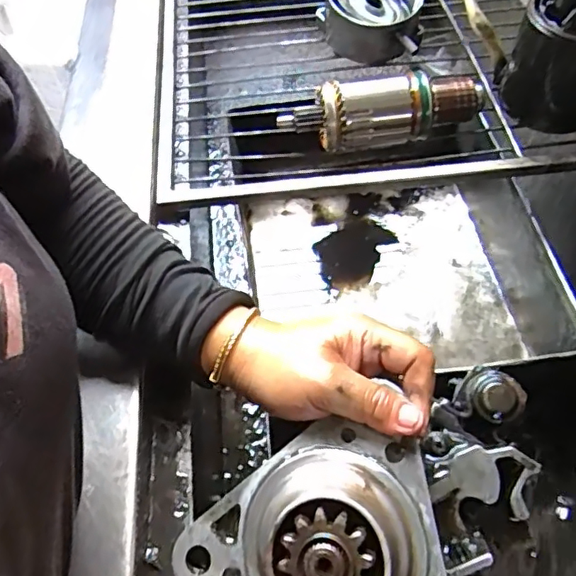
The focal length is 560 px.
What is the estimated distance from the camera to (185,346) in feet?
1.08

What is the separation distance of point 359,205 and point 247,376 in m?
0.41

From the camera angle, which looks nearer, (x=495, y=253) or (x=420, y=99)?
(x=420, y=99)

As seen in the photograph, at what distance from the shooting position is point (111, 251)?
0.33 meters

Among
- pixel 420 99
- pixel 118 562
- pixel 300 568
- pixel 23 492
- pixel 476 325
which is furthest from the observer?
pixel 476 325

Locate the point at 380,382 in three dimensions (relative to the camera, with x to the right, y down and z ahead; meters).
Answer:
(0.050, 0.051, 0.316)

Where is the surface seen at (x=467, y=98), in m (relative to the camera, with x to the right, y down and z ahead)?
(0.150, -0.159, 0.459)

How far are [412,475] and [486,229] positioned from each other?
400 millimetres

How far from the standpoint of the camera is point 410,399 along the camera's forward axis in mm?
312

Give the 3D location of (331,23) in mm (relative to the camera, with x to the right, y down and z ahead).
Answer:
(43, -264, 534)

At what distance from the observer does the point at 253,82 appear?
0.84 m

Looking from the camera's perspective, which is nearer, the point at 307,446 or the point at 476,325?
the point at 307,446

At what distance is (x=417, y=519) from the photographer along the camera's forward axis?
297 mm

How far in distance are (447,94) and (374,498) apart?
324mm

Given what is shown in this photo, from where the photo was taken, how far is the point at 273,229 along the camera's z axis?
2.948 feet

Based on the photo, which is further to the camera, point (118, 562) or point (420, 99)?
point (420, 99)

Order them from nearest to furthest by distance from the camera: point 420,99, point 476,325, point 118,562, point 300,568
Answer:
point 300,568 → point 118,562 → point 420,99 → point 476,325

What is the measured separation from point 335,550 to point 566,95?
1.408 ft

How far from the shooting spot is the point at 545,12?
41.7cm

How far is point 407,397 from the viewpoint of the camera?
31.2 cm

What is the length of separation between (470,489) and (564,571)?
7.83 inches

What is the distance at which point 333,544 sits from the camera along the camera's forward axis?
255 mm

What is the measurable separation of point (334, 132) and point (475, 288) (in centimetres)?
25.7
